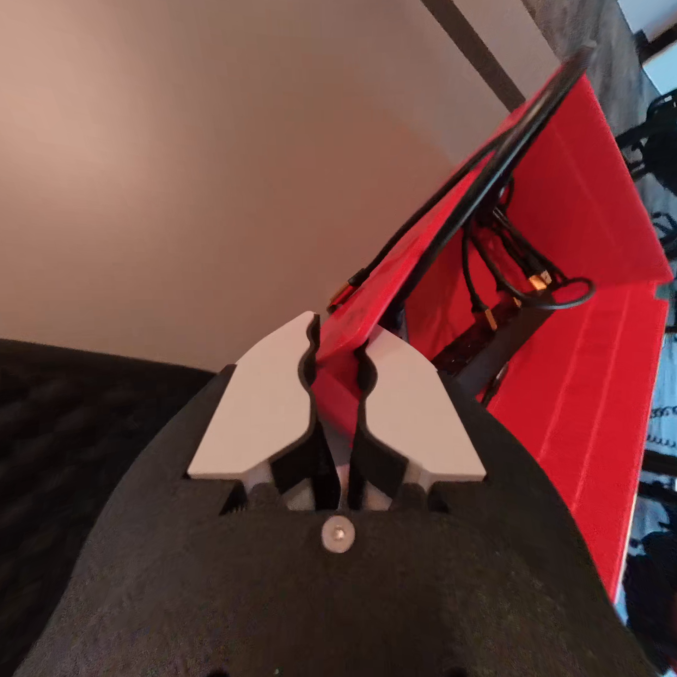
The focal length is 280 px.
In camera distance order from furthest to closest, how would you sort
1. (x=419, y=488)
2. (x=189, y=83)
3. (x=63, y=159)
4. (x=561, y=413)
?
(x=561, y=413) → (x=189, y=83) → (x=63, y=159) → (x=419, y=488)

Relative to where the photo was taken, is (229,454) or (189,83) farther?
(189,83)

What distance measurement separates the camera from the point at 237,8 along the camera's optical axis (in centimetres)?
19.1

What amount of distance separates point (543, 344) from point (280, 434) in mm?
309

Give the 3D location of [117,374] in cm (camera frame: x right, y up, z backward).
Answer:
(-10.2, -1.7, -13.1)

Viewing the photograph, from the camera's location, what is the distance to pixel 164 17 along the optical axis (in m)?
0.17

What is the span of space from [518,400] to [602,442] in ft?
0.21

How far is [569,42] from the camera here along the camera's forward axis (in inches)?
87.23

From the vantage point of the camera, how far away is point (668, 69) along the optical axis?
2992 millimetres

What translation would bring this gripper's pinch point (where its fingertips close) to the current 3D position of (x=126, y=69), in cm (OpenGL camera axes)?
(-11.7, 14.0, -1.2)

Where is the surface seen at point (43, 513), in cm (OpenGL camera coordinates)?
(-11.8, -7.0, -11.4)

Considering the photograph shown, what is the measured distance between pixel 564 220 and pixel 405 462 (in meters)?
0.31

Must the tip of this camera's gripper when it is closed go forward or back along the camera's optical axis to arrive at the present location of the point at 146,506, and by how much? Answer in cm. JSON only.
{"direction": "back", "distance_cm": 8.7}

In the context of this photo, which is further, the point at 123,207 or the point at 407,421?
the point at 123,207

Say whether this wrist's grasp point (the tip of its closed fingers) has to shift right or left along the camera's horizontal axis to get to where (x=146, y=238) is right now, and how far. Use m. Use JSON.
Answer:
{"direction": "left", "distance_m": 0.104}

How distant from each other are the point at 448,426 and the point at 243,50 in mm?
262

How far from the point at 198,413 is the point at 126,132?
0.17 meters

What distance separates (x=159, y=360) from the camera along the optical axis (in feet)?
0.50

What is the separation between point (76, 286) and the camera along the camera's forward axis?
0.14 meters

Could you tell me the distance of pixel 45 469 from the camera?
0.12 m

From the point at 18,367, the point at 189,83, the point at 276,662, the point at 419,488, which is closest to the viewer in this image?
the point at 276,662

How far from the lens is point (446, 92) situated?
0.956ft

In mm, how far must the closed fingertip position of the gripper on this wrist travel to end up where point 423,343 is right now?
116

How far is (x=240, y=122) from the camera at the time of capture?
18.6 cm

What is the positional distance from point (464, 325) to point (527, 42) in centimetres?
43.1

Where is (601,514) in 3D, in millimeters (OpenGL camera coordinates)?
(166, -111, -179)
